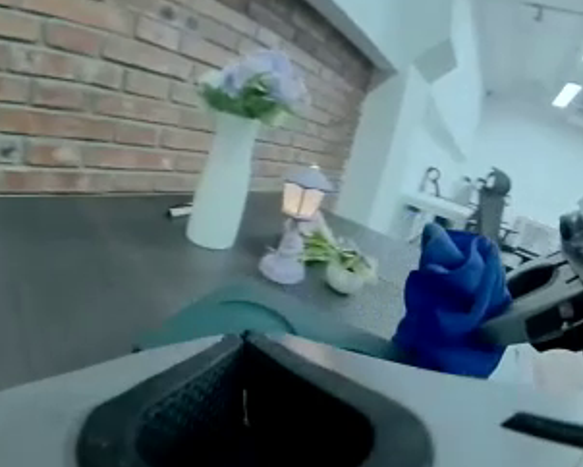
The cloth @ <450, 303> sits 8.8 in from the camera.
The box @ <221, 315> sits 9.7 in from the camera.
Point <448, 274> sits 8.6 in from the camera.
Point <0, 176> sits 14.7 in from the camera.
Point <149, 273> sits 14.7 in from the camera.
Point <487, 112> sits 174.6 in from the camera.
